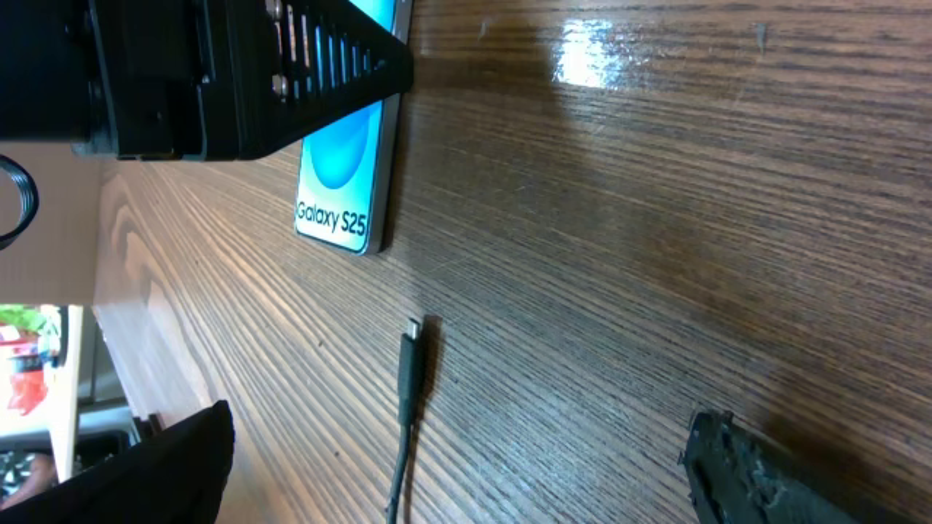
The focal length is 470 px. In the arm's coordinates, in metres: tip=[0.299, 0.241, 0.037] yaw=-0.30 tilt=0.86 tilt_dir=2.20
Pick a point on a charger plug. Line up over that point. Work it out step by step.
Charger plug: pixel (412, 363)
Going straight down, the gripper lands at: (583, 391)
Gap right in the image ≈ -0.066 m
Gap up in the image ≈ 0.000 m
Image right, in the arm's axes = (cos(yaw), sin(yaw)) = (cos(-0.30), sin(-0.30)) = (0.955, -0.296)
Image up, in the arm's axes = (-sin(yaw), cos(yaw)) = (0.296, 0.955)
Move = gap right × image right + gap up × image up = -0.066 × (0.955, -0.296) + 0.000 × (0.296, 0.955) = (-0.063, 0.020) m
Goal = tip + move = (0.299, 0.241) + (-0.063, 0.020) = (0.236, 0.261) m
Distance to move = √((-0.063)² + 0.020²) = 0.066 m
Lined up before moving (within 0.02 m)? 0.066 ≥ 0.02, so no
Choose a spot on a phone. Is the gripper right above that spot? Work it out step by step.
Phone: pixel (342, 160)
Going straight down, the gripper lands at: (583, 391)
Gap right in the image ≈ -0.108 m
Gap up in the image ≈ 0.081 m
Image right, in the arm's axes = (cos(yaw), sin(yaw)) = (cos(-0.30), sin(-0.30)) = (0.955, -0.296)
Image up, in the arm's axes = (-sin(yaw), cos(yaw)) = (0.296, 0.955)
Move = gap right × image right + gap up × image up = -0.108 × (0.955, -0.296) + 0.081 × (0.296, 0.955) = (-0.079, 0.109) m
Goal = tip + move = (0.299, 0.241) + (-0.079, 0.109) = (0.220, 0.350) m
Distance to move = √((-0.079)² + 0.109²) = 0.135 m
Lined up (within 0.02 m)? 0.135 ≥ 0.02, so no
